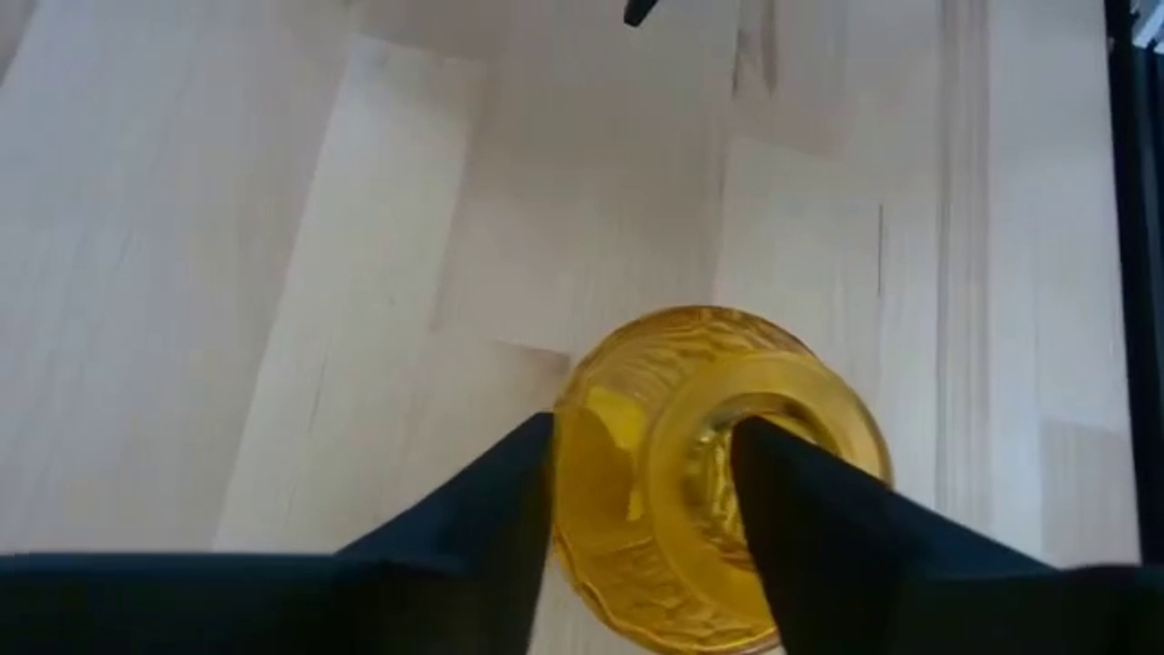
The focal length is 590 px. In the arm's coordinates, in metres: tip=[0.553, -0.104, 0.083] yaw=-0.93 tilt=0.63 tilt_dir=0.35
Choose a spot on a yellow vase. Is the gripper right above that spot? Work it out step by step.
Yellow vase: at (701, 366)
Going straight down, the gripper lands at: (641, 436)
Gap right in the image ≈ 0.010 m
Gap up in the image ≈ 0.012 m
Image right, in the arm's axes = (cos(yaw), sin(yaw)) = (cos(-0.93), sin(-0.93)) = (0.598, -0.802)
Image up, in the arm's axes = (-sin(yaw), cos(yaw)) = (0.802, 0.598)
Move = gap right · image right + gap up · image up = 0.010 · (0.598, -0.802) + 0.012 · (0.802, 0.598) = (0.016, -0.001) m
Target = tip + move = (0.553, -0.104) + (0.016, -0.001) = (0.569, -0.105) m
Length of the move = √(0.016² + (-0.001)²) = 0.016 m
Lined up (within 0.02 m)? 0.016 < 0.02, so yes
